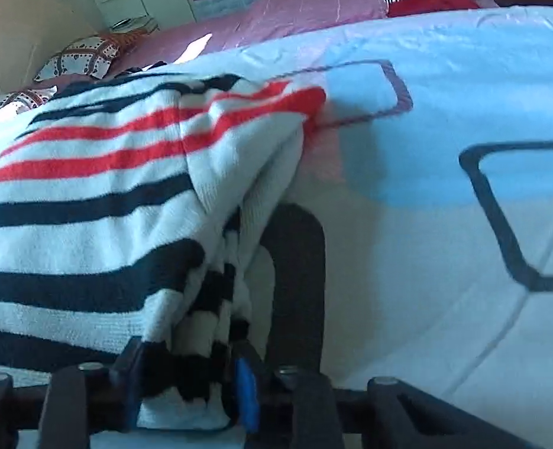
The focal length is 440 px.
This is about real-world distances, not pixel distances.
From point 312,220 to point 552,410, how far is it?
5.80 inches

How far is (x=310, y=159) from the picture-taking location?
270mm

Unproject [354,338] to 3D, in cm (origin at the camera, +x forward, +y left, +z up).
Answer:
(17.2, -3.2, -4.5)

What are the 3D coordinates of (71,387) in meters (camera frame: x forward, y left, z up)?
(0.079, 0.041, -0.033)

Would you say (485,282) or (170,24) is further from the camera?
(170,24)

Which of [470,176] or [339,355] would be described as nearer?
[339,355]

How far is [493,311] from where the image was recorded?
0.160 m

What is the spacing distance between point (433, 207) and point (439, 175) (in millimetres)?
26

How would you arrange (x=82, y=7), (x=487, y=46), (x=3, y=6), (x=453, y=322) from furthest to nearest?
1. (x=82, y=7)
2. (x=3, y=6)
3. (x=487, y=46)
4. (x=453, y=322)

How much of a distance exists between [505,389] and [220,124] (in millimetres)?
164

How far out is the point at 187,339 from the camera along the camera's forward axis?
135 mm

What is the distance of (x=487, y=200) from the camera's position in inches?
8.06

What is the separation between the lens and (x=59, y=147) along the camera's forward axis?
0.235 meters

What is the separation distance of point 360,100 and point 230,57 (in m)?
0.199

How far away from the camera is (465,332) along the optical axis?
158 mm

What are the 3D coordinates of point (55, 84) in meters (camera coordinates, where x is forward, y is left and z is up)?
(1.584, 0.876, 0.590)

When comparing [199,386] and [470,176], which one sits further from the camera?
[470,176]

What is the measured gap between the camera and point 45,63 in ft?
6.325

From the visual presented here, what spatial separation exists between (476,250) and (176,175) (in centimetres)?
13.5

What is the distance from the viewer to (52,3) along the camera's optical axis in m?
1.991

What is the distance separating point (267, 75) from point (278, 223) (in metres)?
0.208

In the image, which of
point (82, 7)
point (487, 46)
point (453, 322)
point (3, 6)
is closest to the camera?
point (453, 322)

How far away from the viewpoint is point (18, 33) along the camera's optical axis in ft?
5.739
